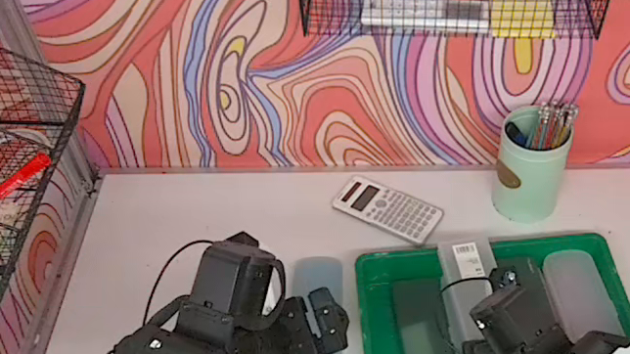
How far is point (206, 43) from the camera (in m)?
1.082
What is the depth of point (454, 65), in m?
1.120
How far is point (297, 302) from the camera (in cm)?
70.8
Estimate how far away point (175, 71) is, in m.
1.124
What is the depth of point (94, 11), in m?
1.036
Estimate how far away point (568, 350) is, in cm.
68.0
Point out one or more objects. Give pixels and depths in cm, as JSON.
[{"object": "pens in cup", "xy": [554, 121], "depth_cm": 106.3}, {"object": "white calculator", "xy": [408, 217], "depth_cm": 115.0}, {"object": "clear box in basket", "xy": [456, 13], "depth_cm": 83.6}, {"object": "pale green pen cup", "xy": [528, 184], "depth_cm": 109.3}]
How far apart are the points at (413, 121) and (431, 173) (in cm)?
10.8
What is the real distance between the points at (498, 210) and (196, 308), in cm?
66.9
